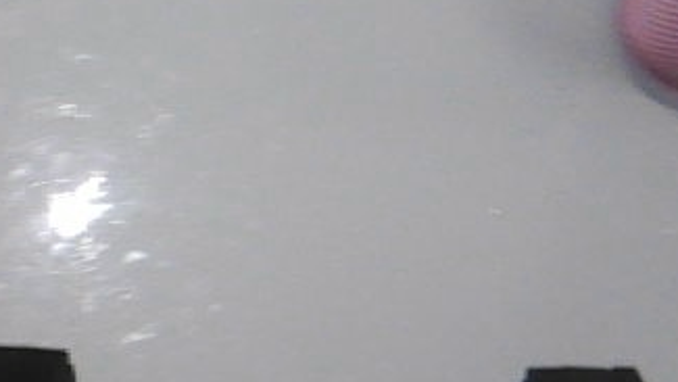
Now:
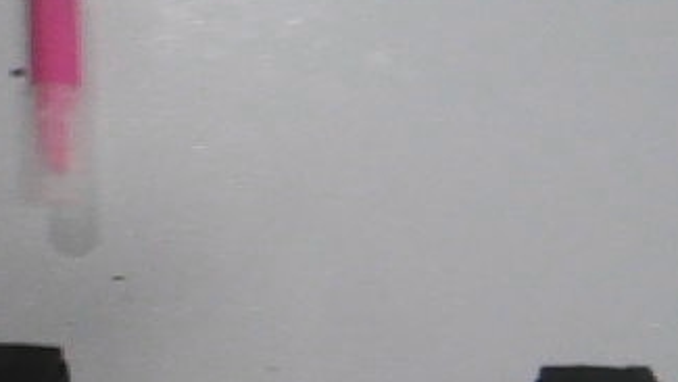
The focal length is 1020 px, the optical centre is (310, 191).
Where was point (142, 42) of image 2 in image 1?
out of view
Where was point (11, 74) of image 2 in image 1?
out of view
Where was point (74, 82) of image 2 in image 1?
out of view
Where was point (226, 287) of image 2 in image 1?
out of view
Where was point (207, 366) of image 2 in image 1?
out of view
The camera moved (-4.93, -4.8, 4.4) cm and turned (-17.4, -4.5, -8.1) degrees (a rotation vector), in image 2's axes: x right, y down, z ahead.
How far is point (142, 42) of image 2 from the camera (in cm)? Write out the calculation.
Same point in image 1: out of view, so can't triangulate
Depth by eye ≈ 31.8 cm
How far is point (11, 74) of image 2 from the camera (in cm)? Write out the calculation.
Same point in image 1: out of view, so can't triangulate
Depth by eye ≈ 31.7 cm
